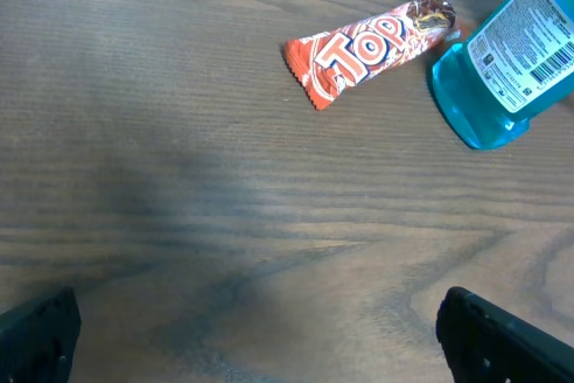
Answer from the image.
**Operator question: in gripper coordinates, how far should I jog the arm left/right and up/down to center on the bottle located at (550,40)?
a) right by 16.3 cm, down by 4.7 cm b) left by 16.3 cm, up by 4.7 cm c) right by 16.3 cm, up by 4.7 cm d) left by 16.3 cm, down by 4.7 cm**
c

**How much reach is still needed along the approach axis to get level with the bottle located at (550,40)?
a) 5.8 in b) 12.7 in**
a

